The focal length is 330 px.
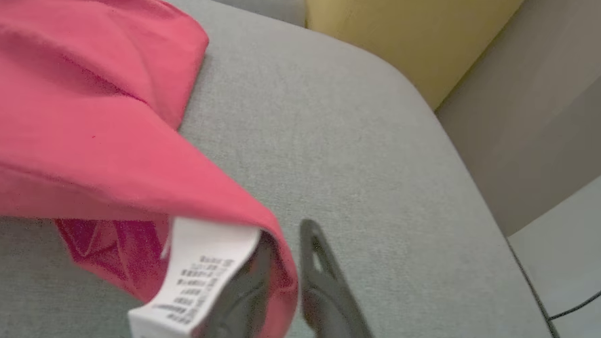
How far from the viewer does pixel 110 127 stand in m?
0.174

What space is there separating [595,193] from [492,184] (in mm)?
234

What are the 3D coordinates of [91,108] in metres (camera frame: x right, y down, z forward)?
(-0.119, -0.034, 0.186)

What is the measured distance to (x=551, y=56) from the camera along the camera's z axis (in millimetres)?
555

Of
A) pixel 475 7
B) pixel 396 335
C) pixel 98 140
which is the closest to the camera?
pixel 98 140

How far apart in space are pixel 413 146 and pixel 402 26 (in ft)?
1.099

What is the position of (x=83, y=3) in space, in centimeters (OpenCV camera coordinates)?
(-16.2, -12.4, 24.9)

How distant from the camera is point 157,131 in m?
0.177

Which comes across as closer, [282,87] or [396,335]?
[396,335]

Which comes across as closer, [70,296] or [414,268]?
[70,296]

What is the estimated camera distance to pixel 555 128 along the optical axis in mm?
569

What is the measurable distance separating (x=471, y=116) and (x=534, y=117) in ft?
0.380

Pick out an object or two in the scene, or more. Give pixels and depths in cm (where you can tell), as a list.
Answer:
- red cloth (16, 88): 18.5 cm
- label (184, 292)

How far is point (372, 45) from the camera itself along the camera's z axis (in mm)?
625

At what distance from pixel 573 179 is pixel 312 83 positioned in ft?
2.152

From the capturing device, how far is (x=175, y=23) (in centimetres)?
30.1

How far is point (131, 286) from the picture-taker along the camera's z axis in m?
0.153

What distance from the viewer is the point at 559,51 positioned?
1.782 ft
